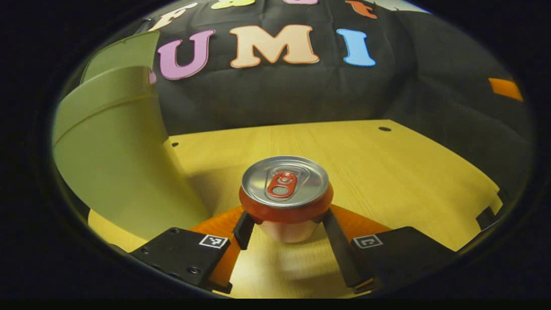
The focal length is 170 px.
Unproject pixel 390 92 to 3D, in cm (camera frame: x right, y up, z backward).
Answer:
(50.0, 30.7, -51.4)

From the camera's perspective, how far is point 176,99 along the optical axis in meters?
0.613

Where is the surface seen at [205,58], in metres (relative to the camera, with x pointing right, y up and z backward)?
(-0.310, 0.447, -0.506)

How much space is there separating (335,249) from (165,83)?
2.853 feet

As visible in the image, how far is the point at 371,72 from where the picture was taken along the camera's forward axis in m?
0.504

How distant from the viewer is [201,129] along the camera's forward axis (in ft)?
2.359

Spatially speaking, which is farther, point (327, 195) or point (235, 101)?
point (235, 101)

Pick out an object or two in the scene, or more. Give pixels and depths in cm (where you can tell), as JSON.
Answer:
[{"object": "pale green bin", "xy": [114, 164]}, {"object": "red pop can", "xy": [285, 189], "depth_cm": 10.9}]

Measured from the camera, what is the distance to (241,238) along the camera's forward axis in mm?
101

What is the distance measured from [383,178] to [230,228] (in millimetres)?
317

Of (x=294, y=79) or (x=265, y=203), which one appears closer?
(x=265, y=203)

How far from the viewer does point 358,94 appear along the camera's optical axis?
0.586 meters

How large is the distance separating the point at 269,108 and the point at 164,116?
21.86 inches

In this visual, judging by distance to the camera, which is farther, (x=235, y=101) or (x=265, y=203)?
(x=235, y=101)

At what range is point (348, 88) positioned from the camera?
589 millimetres

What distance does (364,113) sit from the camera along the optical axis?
24.75 inches

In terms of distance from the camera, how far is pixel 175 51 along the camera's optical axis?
46.1cm

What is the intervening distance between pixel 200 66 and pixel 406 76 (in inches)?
36.19
